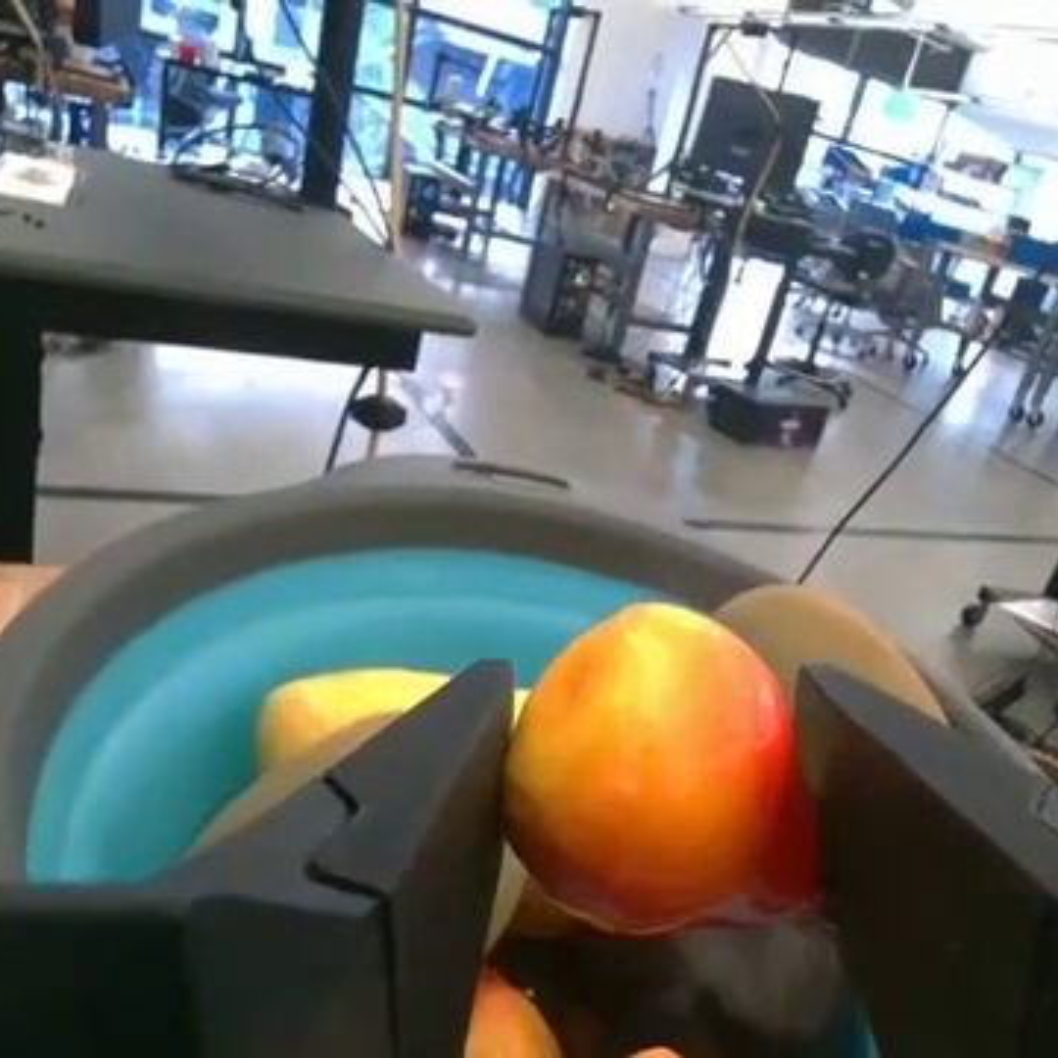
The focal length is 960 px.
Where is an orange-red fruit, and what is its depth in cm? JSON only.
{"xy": [659, 812], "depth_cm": 8.4}
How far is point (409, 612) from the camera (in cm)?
24.9
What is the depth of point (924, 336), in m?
5.64
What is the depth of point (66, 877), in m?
0.14
